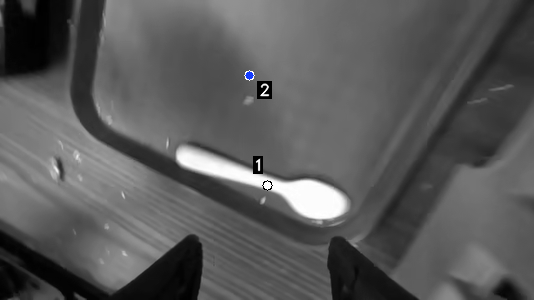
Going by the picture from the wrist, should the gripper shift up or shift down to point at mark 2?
up
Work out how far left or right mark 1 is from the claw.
right: 2mm
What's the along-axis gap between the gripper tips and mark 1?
131mm
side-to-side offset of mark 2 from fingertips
left: 13mm
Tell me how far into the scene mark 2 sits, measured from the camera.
221mm
